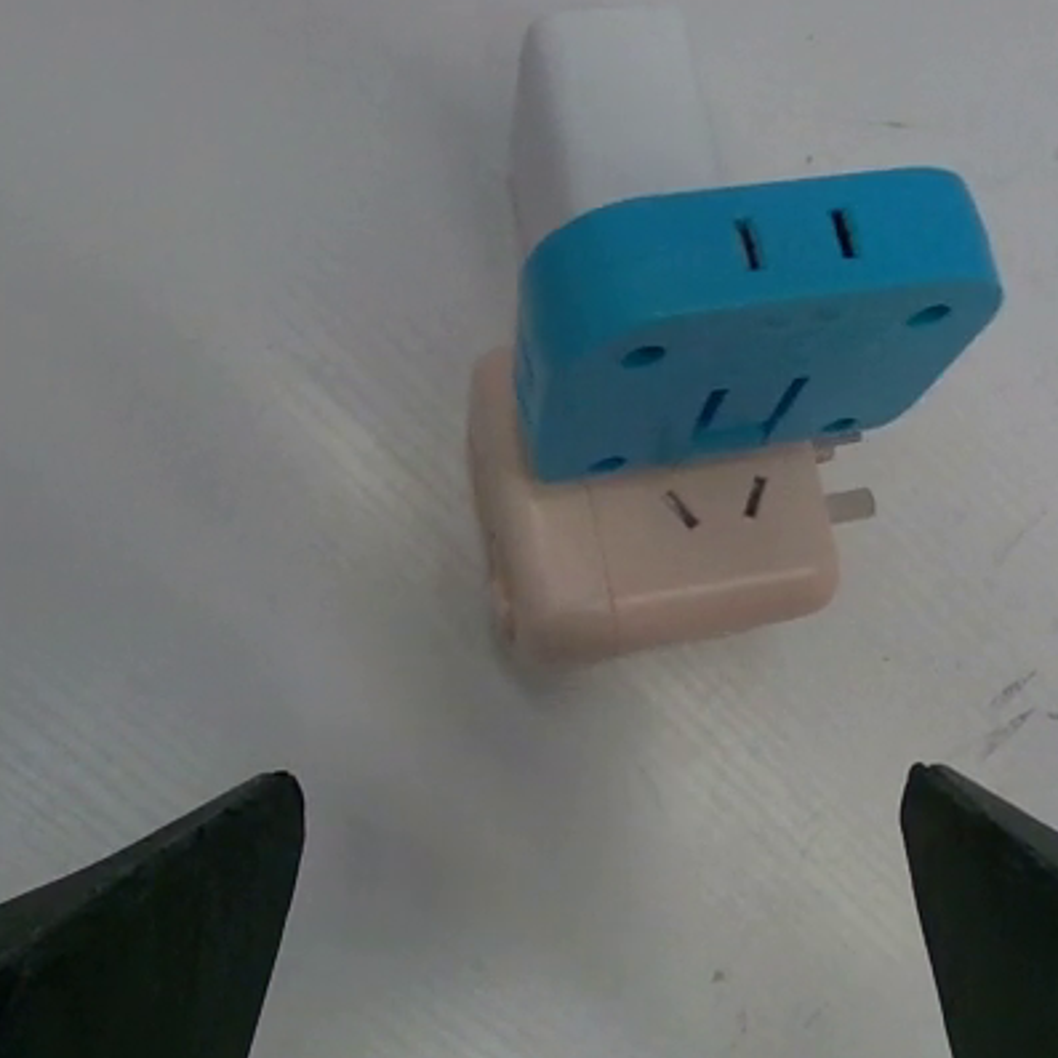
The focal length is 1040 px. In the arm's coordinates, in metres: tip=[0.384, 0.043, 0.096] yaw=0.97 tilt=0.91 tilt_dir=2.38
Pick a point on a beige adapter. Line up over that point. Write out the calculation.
Beige adapter: at (646, 566)
Going straight down, the gripper lands at: (542, 749)
Gap right in the image ≈ 0.010 m
Gap up in the image ≈ 0.035 m
Image right, in the arm's axes = (cos(yaw), sin(yaw)) = (cos(0.97), sin(0.97)) = (0.565, 0.825)
Image up, in the arm's axes = (-sin(yaw), cos(yaw)) = (-0.825, 0.565)
Move = gap right × image right + gap up × image up = 0.010 × (0.565, 0.825) + 0.035 × (-0.825, 0.565) = (-0.023, 0.028) m
Goal = tip + move = (0.384, 0.043) + (-0.023, 0.028) = (0.361, 0.071) m
Distance to move = √((-0.023)² + 0.028²) = 0.036 m
Lined up to begin with (within 0.02 m)? 0.036 ≥ 0.02, so no
